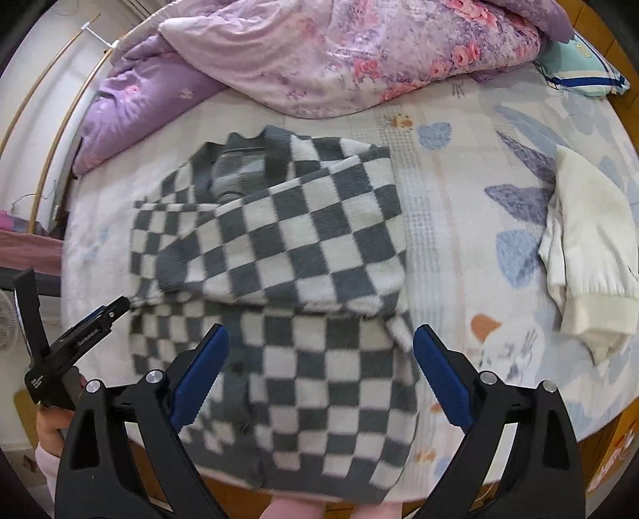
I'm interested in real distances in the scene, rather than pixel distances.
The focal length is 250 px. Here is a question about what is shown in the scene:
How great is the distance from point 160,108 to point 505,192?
77.9 centimetres

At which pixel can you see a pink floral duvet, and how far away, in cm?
[359,52], 30.0 cm

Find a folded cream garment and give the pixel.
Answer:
[590,256]

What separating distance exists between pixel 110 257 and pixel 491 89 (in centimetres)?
98.7

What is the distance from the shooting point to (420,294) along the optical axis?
0.314 m

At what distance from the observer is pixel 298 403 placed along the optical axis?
31.7 cm

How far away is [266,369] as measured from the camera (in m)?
0.333

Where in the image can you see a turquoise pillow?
[578,68]

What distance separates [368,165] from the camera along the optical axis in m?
0.330

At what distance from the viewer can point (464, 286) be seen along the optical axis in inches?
11.81

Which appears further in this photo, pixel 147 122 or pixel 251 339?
pixel 147 122

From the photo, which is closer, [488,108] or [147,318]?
[488,108]

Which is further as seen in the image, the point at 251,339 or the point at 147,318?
the point at 147,318

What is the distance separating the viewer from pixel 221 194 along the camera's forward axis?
38.9 centimetres

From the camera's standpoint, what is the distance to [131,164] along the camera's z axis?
1.707 ft

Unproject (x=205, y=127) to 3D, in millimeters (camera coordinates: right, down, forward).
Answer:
(-256, -298, 459)

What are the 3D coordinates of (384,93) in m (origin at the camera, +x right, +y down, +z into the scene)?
(0.112, -0.283, 0.339)

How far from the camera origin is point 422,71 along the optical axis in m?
0.292

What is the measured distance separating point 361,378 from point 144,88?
2.974ft

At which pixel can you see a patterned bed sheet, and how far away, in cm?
[479, 160], 32.0 cm

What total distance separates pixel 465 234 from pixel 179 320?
19.41 inches
